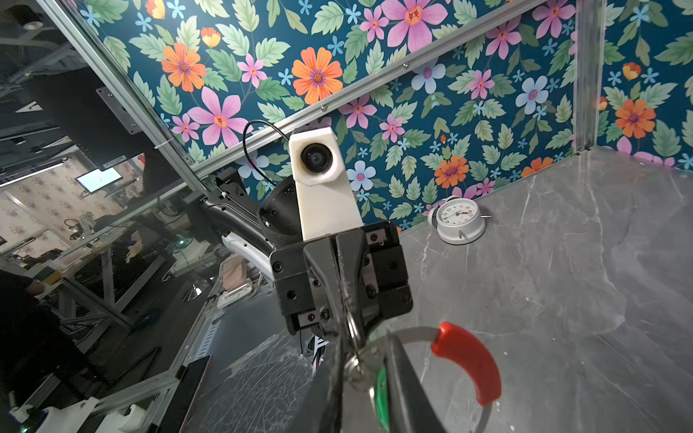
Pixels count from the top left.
Question: If you measured from the camera, would point (648, 293) or point (621, 85) be closer?
Answer: point (648, 293)

Question: How far into the scene is point (457, 166), counting from the camera? I need it in cm.
Answer: 72.4

Question: Which of these two is further from the camera: point (181, 45), point (184, 173)?
Answer: point (184, 173)

